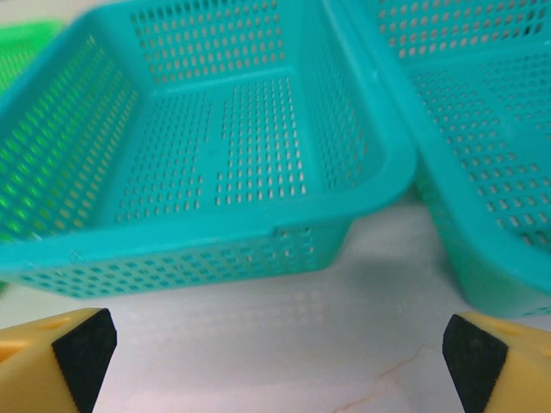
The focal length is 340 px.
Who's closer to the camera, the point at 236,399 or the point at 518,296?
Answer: I'd say the point at 518,296.
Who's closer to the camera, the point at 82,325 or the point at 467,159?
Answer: I'd say the point at 82,325.
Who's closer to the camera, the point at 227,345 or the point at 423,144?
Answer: I'd say the point at 423,144.
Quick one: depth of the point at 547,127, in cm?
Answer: 27.9 cm from the camera.
